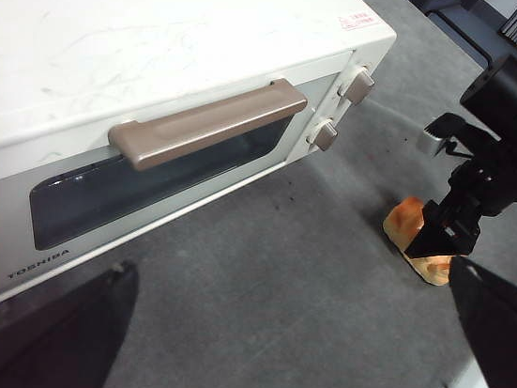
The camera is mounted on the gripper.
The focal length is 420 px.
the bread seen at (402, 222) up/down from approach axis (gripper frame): Down by 16.3 cm.
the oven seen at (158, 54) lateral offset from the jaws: Left by 8.3 cm.
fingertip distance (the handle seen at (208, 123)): 15.3 cm.
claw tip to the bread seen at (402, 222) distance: 39.7 cm.
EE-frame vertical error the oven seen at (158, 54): Up by 4.5 cm.
